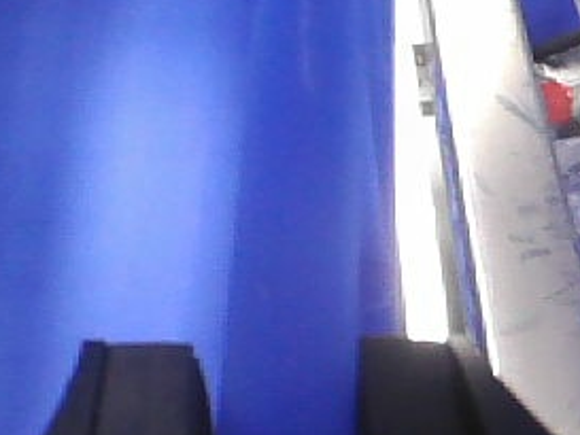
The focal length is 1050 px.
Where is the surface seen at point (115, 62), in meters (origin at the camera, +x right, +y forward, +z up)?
(-0.056, 0.337, 0.050)

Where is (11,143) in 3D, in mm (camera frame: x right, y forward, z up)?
(-87, 327, 23)

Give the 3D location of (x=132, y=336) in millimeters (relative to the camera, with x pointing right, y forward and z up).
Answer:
(-43, 292, -32)

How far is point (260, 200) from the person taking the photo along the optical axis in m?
0.128

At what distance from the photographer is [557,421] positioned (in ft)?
1.143

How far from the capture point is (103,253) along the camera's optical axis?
307 mm

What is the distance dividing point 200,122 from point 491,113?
0.537 feet

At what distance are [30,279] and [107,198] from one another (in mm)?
32

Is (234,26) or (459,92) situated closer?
(234,26)

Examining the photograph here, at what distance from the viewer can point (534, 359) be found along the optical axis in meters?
0.363

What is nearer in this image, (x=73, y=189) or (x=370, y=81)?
(x=370, y=81)

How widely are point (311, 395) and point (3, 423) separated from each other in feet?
0.660

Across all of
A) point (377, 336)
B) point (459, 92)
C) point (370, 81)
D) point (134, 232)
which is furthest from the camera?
point (459, 92)

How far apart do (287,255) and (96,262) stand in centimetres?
19.5

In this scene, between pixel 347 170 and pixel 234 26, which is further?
pixel 234 26

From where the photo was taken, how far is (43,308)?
300 millimetres

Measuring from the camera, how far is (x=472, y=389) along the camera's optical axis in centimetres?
9.9

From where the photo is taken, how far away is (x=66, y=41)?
1.121ft

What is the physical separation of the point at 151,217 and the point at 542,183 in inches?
6.92

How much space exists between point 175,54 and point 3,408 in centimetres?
12.2

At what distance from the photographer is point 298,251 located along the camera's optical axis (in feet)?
0.395

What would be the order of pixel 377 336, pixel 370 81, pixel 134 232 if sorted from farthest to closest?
1. pixel 134 232
2. pixel 370 81
3. pixel 377 336

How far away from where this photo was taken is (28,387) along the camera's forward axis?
28.9 centimetres
